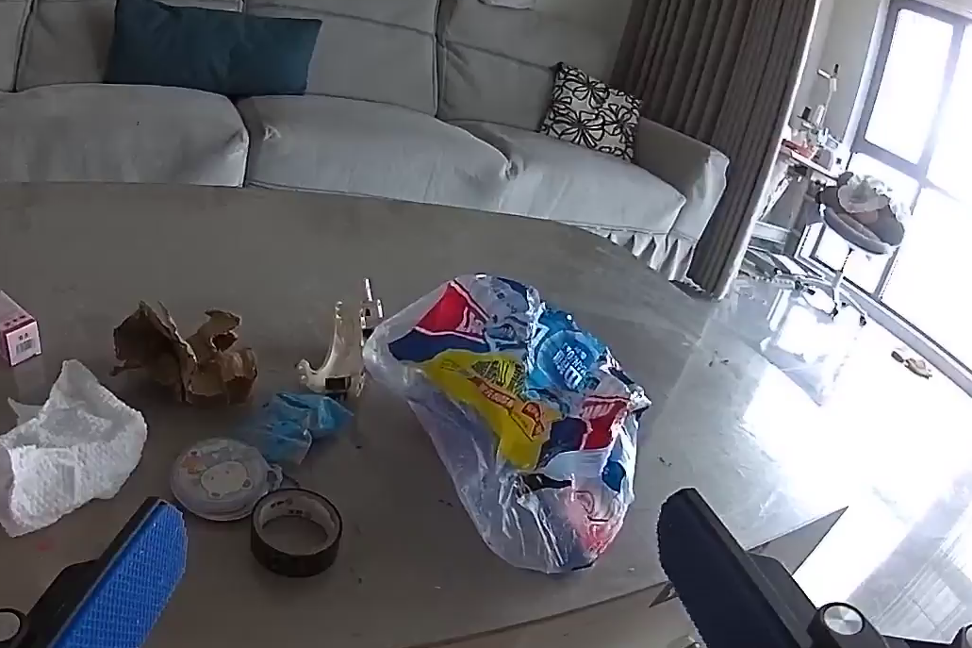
Please say whether the bag at pixel (525, 405) appears left or right of the tape roll in the photo. Answer: Right
Is the bag at pixel (525, 405) small enough across to fit between gripper fingers set to 0.062 metres? True or false? Answer: False
Is the tape roll located up or down from the bag at pixel (525, 405), as seen in the picture? Answer: Down
